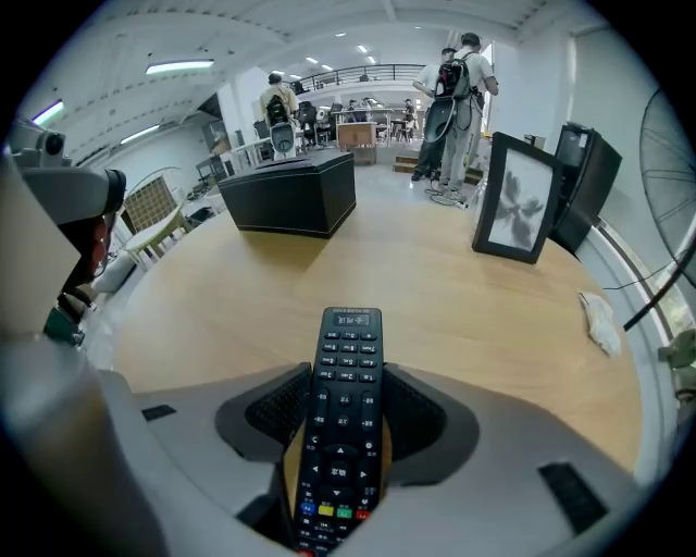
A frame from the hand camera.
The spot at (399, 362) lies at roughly 11.3 cm from the camera.
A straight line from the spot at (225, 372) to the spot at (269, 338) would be 5.1 cm long.
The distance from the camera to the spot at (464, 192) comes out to 165.3 cm.
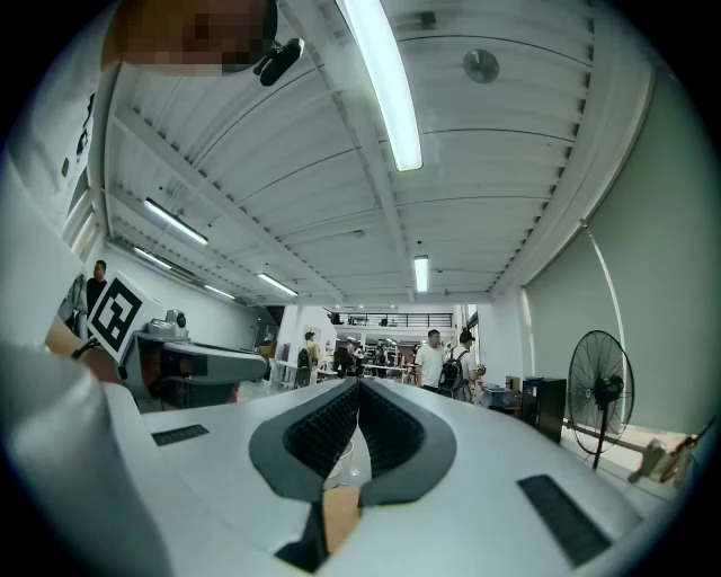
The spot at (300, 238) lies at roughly 252.5 cm from the camera.
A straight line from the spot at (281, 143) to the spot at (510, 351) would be 455.5 cm long.
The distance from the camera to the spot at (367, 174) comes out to 147.4 cm.
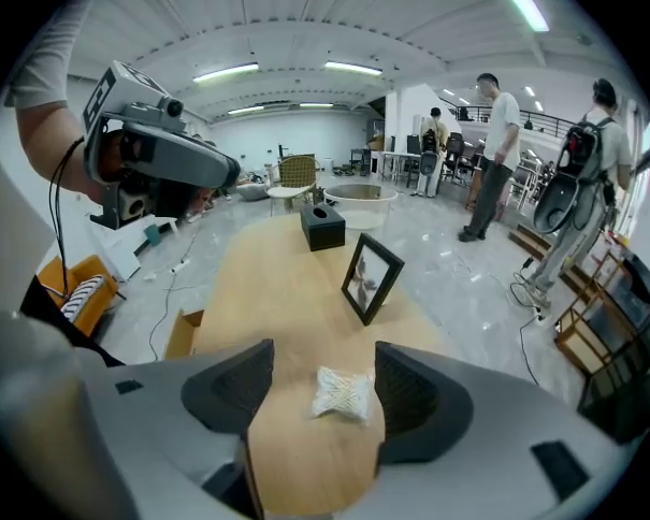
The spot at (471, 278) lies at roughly 101.2 cm from the camera.
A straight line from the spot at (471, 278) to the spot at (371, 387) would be 133.7 cm long.
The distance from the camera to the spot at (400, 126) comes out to 345.2 cm.
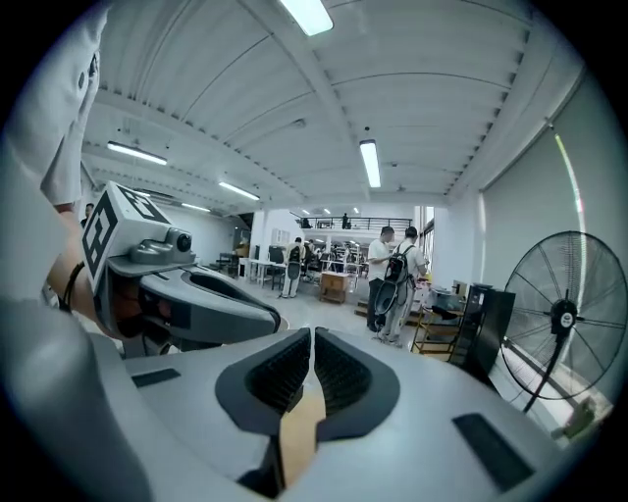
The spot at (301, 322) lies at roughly 249.8 cm from the camera.
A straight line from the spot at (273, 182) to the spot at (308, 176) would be 89.8 cm long.
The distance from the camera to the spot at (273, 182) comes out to 331.4 cm.
